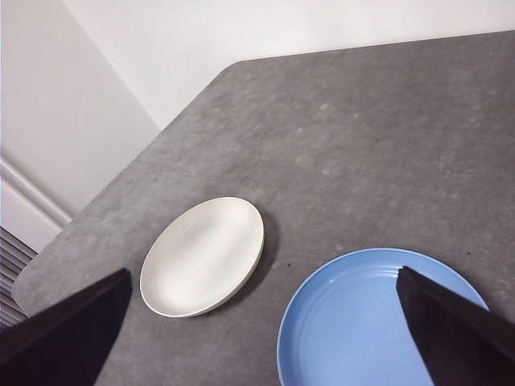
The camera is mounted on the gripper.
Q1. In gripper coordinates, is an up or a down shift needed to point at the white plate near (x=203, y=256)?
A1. down

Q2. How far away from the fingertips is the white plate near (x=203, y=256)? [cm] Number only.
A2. 43.3

